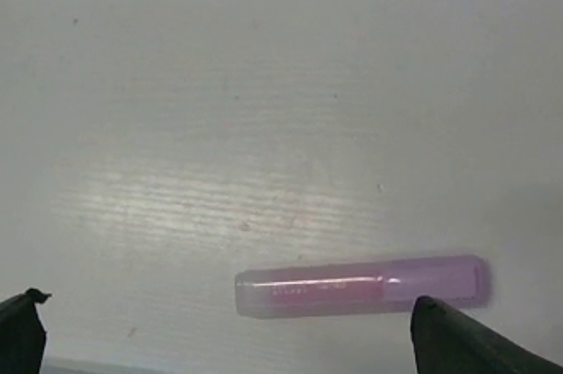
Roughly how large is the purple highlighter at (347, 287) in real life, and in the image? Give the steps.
True size: about 12.2 cm
Opposite edges: (235, 294), (490, 280)
Size in pixels = sqrt((490 - 235)^2 + (294 - 280)^2) = 255 px
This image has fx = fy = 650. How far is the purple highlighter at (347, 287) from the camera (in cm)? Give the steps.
Depth = focal length * true size / size in pixels = 650 * 12.2 / 255 = 31.1 cm
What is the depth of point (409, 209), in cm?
31.0
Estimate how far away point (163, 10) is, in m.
0.356
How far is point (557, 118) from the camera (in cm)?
29.4
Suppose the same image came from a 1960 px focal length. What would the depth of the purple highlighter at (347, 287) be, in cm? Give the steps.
Depth = focal length * true size / size in pixels = 1960 * 12.2 / 255 = 93.8 cm
